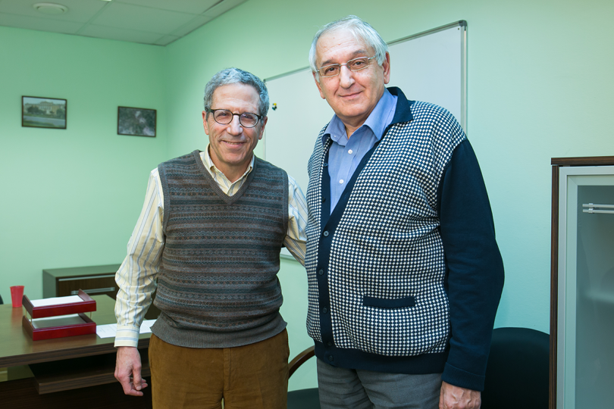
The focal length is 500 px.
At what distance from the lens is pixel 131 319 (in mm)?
1568

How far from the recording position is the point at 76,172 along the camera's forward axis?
4566 millimetres

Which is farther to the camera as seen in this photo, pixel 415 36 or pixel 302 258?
pixel 415 36

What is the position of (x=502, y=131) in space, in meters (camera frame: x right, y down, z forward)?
(0.76, -0.28, 1.95)

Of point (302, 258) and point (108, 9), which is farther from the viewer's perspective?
point (108, 9)

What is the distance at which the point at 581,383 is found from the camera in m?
1.25

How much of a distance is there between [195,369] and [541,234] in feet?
4.22

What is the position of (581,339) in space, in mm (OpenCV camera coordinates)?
(680, 335, 1242)

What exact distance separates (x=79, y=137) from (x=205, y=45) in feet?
4.78

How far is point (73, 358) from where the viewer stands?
6.84 feet

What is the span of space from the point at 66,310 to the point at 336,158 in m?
1.49

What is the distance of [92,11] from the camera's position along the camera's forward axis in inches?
153

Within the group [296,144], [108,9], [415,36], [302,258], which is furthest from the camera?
[108,9]

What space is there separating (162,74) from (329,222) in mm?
4213

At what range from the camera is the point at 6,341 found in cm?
200

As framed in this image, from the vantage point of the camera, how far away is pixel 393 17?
245 centimetres

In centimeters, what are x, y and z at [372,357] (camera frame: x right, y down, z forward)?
(16, 38, 123)

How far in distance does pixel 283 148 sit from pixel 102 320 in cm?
153

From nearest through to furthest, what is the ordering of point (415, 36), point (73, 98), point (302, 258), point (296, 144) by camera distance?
point (302, 258) → point (415, 36) → point (296, 144) → point (73, 98)

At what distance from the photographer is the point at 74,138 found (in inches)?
179

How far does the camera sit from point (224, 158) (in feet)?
4.90

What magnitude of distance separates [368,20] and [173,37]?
2.66 metres

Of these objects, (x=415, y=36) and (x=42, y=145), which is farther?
(x=42, y=145)
